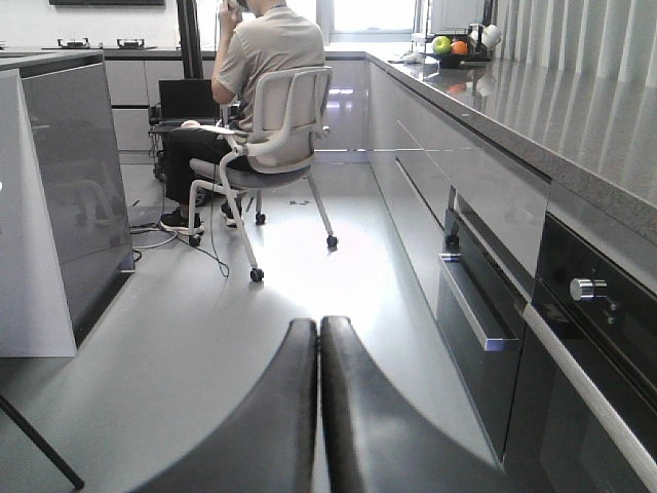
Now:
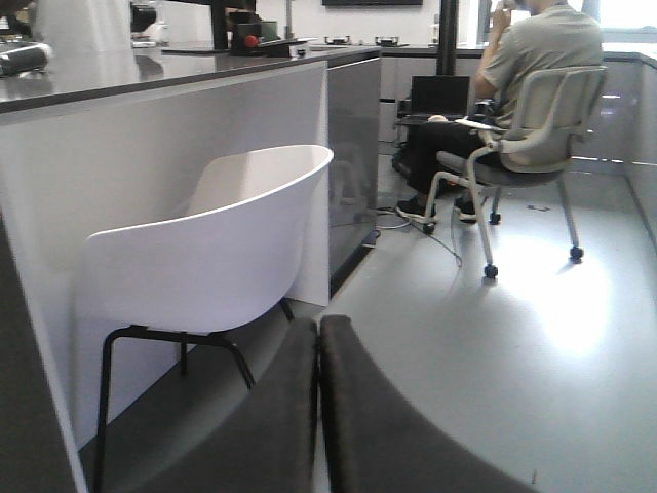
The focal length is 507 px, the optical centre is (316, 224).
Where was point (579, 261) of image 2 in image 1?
[335, 248]
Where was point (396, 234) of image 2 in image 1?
[160, 252]
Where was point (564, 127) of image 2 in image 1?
[302, 126]
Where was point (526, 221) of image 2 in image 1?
[288, 217]
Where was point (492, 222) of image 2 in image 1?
[258, 223]
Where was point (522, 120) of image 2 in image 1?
[261, 123]
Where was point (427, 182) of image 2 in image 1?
[185, 192]
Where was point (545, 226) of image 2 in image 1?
[305, 219]
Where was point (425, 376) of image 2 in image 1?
[193, 408]
